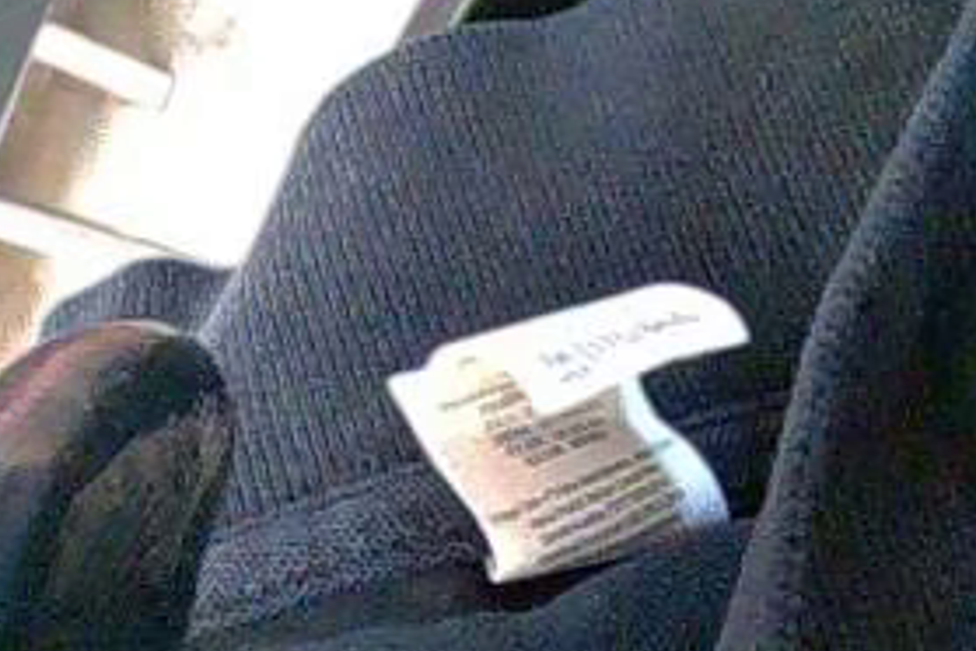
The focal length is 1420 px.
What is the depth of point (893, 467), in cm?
11.7
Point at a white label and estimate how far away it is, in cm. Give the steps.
Position in the image: (564, 428)
Edges: (553, 311), (621, 546)
Span in the image = sqrt((621 - 553)^2 + (546 - 311)^2) = 245 px
Actual span ≈ 2.4 cm
Depth = focal length * actual span / span in the image = 1420 * 2.4 / 245 = 13.9 cm
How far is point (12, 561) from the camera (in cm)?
7.0
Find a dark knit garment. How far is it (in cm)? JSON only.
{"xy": [603, 180], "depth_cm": 15.7}
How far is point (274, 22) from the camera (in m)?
1.265
